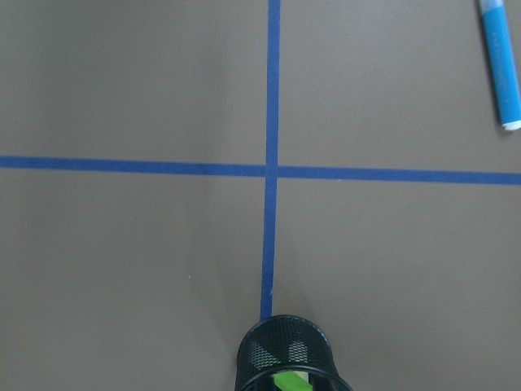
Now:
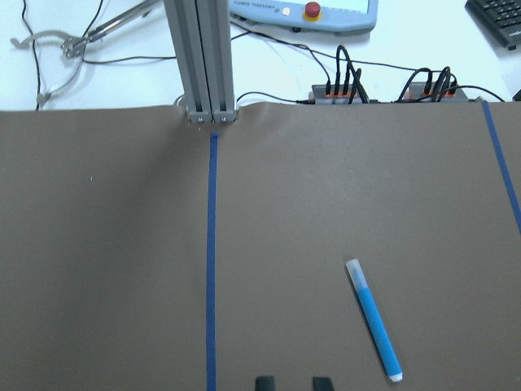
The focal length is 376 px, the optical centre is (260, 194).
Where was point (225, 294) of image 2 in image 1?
[285, 56]
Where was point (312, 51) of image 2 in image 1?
out of view
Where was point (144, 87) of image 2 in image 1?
out of view
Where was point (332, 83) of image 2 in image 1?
out of view
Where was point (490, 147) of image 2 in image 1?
out of view
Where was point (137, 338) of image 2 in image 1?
[182, 101]
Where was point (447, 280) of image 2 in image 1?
out of view
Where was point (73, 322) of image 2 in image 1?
[107, 80]
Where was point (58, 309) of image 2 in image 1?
[87, 64]
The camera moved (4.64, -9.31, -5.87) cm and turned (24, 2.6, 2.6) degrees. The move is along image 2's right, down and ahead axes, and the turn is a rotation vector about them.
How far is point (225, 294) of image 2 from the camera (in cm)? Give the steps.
Same point in image 1: (285, 56)
Lens distortion: small
With the camera's turn undone = (285, 56) rotated by (-24, -2.6, -2.6) degrees = (264, 219)
Shift in y = 219 - 294 = -75 px
Pixels from centre = 219 - 194 = 25 px
Depth = (focal length · move down - pixels from centre · move ahead) / shift = (376 · (-9.31) - 25 · (-5.87)) / (-75) = (-3500.56 - (-146.75)) / (-75) = -3353.81 / (-75) = 44.7 cm
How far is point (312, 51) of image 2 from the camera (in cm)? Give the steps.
Same point in image 1: out of view, so can't triangulate
Depth by eye ≈ 73.7 cm
